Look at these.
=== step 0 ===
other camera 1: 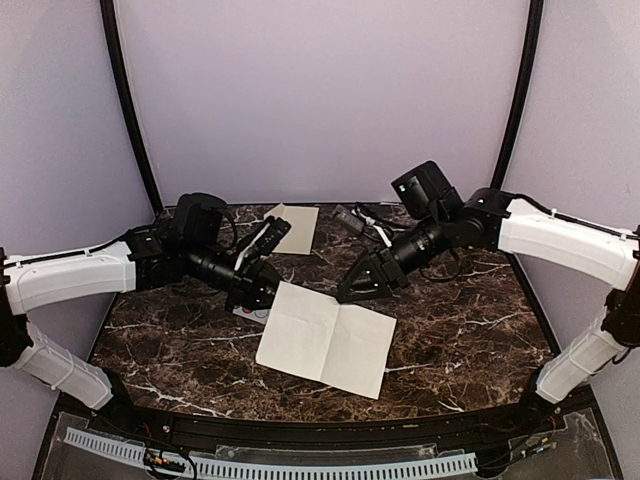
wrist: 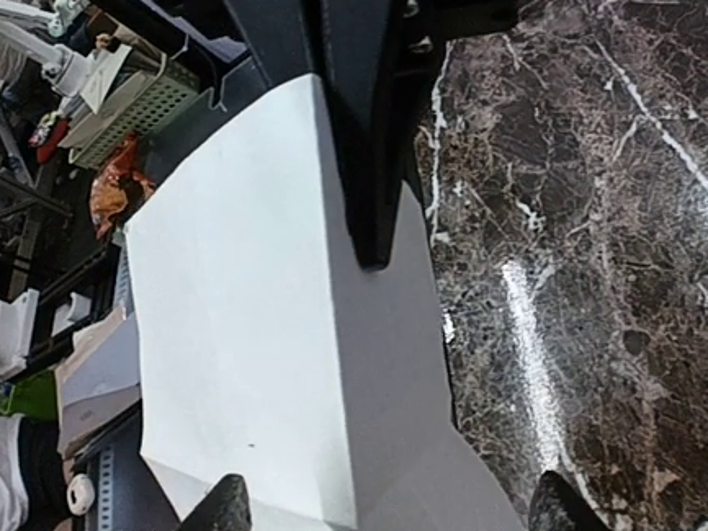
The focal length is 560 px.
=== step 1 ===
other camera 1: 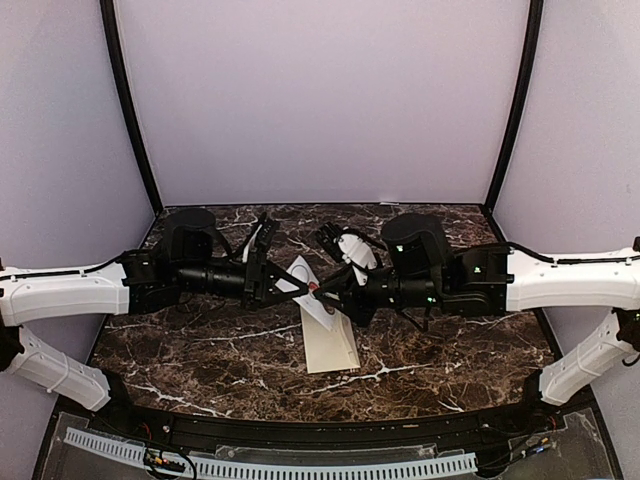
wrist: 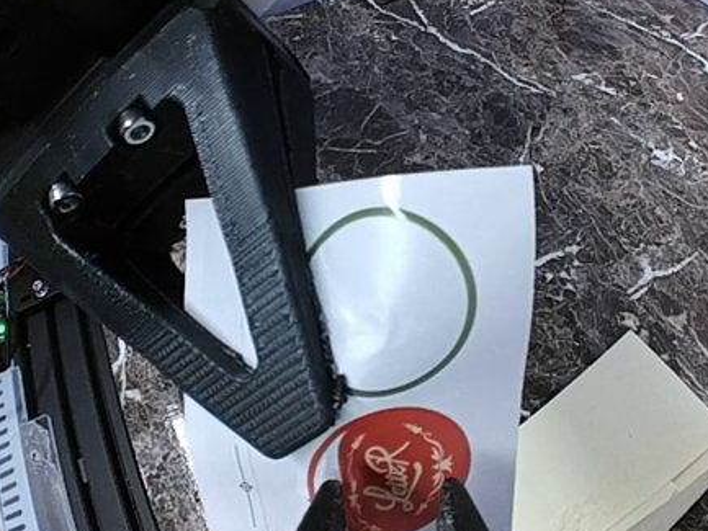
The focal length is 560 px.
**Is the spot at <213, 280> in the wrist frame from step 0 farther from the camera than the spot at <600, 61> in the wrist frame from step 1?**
Nope.

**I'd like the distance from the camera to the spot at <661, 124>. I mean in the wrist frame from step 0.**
333 millimetres.

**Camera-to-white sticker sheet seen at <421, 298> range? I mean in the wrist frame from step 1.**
94 millimetres.

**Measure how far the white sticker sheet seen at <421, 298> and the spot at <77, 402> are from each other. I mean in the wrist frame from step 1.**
358 millimetres.

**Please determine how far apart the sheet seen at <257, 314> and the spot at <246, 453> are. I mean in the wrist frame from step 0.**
35 millimetres.

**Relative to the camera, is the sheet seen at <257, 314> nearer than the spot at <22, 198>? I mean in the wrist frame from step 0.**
Yep.

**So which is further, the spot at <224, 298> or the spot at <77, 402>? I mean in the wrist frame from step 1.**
The spot at <77, 402>.

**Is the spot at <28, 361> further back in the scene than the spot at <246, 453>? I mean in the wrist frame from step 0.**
Yep.

